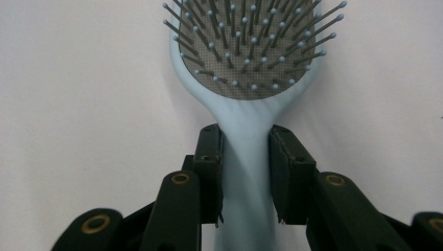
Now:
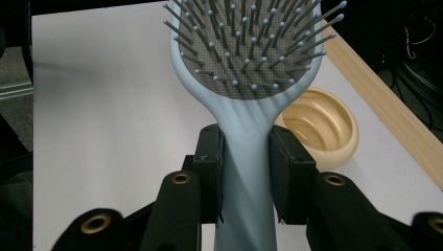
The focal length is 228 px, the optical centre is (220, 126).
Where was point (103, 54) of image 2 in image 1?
out of view
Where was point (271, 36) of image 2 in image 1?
moved
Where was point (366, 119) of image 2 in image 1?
out of view
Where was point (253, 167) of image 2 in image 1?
moved
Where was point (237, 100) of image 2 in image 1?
moved
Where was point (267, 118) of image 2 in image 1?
moved
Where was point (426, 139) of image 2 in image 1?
out of view
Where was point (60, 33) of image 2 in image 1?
out of view
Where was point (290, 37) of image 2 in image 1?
moved
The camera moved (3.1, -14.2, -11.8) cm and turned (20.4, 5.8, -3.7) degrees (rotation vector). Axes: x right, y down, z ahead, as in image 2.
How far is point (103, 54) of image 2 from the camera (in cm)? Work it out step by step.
Match in image 1: out of view, so can't triangulate
Estimated depth: about 38.7 cm
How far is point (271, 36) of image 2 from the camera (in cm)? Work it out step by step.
Match in image 1: it moved, so can't triangulate
Estimated depth: about 8.4 cm
